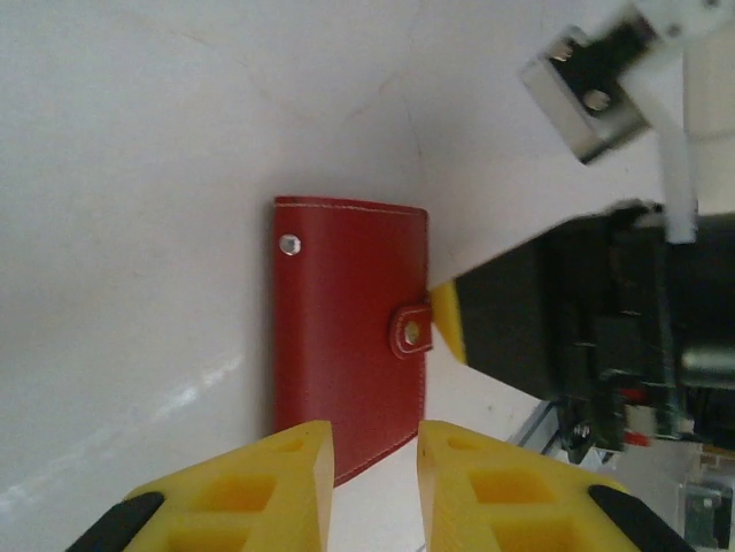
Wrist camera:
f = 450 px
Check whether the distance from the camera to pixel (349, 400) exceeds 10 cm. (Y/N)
Y
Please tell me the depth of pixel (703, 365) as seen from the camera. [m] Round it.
0.13 m
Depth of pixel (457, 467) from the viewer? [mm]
70 mm
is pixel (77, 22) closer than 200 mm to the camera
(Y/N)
Y
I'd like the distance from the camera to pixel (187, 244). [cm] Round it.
14 cm
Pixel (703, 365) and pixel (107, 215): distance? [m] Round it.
0.17 m
